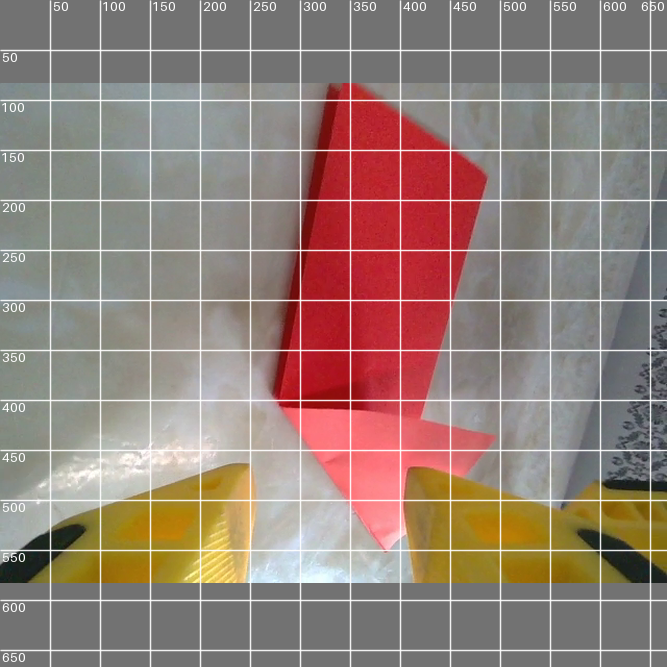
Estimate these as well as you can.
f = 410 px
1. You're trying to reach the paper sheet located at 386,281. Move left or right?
right
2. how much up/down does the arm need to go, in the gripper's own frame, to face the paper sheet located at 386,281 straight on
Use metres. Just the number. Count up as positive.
0.020
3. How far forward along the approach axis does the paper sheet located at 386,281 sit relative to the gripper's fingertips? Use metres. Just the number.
0.088
